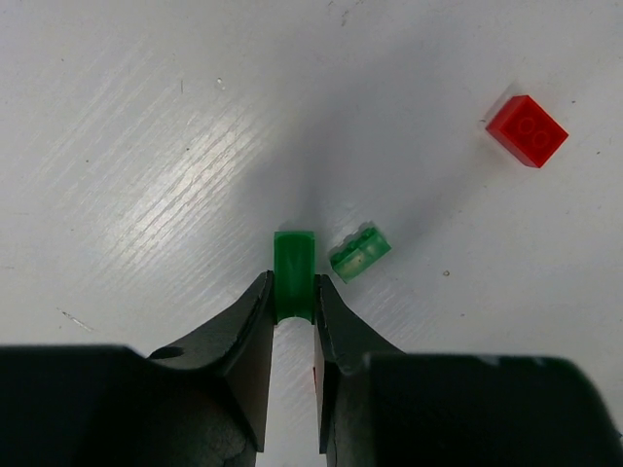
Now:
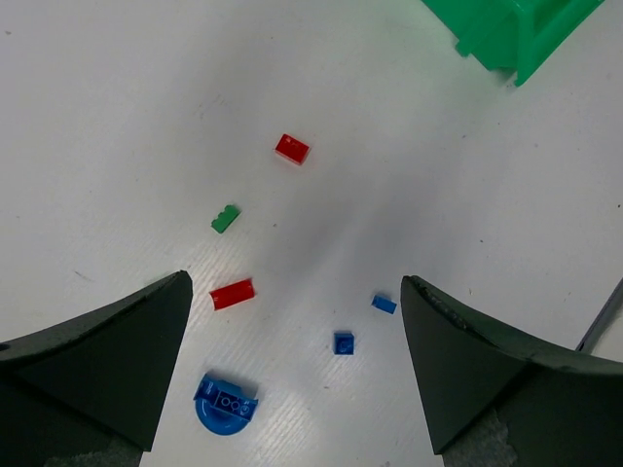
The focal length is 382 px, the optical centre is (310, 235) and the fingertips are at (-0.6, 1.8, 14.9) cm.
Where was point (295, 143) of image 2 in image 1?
[544, 127]
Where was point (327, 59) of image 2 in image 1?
out of view
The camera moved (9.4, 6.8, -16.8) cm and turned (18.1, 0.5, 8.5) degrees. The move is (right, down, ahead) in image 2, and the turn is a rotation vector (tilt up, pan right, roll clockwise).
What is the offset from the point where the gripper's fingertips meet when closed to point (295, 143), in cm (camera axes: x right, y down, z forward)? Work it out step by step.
Match in image 1: (544, 127)
Lens distortion: small
With the camera's turn undone = (544, 127) rotated by (-18.1, -0.5, -8.5) degrees = (519, 219)
Shift in x = 519 - 295 = 224 px
Pixels from centre = 519 - 310 = 209 px
Depth = (focal length * move right - pixels from centre * move ahead) / shift = (382 * 9.4 - 209 * (-16.8)) / 224 = (3590.8 - (-3511.2)) / 224 = 7102 / 224 = 31.7 cm
Right of the camera = (x - centre x) * depth / focal length = (295 - 310) * 31.7 / 382 = -1.2 cm
Down from the camera = (y - centre y) * depth / focal length = (143 - 235) * 31.7 / 382 = -7.6 cm
Offset = (right, down, depth) - fingertips = (-1.2, -7.6, 31.7) - (-0.6, 1.8, 14.9) = (-0.6, -9.4, 16.8) cm
Between the fingers? no
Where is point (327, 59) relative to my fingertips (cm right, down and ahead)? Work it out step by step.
Match in image 1: out of view, so can't triangulate
Depth: about 33.0 cm
Right of the camera = (x - centre x) * depth / focal length = (327 - 310) * 33.0 / 382 = 1.5 cm
Down from the camera = (y - centre y) * depth / focal length = (59 - 235) * 33.0 / 382 = -15.2 cm
Offset = (right, down, depth) - fingertips = (1.5, -15.2, 33.0) - (-0.6, 1.8, 14.9) = (2.1, -17.0, 18.1) cm
Between the fingers? no
